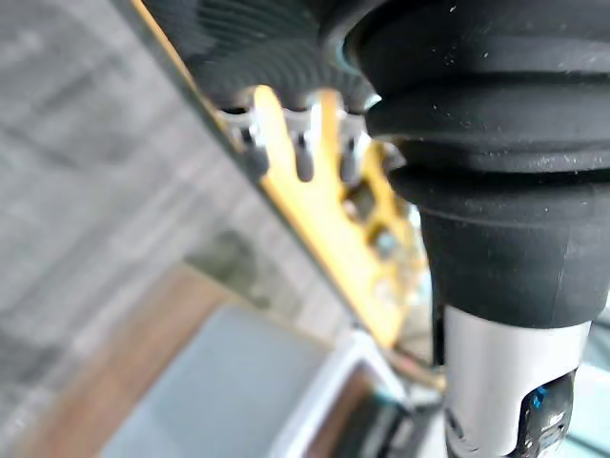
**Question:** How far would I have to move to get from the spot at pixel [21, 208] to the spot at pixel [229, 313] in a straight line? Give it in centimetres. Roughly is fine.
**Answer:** 38 centimetres

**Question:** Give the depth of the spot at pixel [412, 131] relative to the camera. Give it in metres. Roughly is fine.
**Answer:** 0.06 metres

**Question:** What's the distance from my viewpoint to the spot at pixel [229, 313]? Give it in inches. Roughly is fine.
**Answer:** 22 inches

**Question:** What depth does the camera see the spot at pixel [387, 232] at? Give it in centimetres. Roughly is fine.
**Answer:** 98 centimetres

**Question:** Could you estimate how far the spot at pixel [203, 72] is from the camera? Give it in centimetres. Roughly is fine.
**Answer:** 11 centimetres

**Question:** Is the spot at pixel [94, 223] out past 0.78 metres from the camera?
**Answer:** no

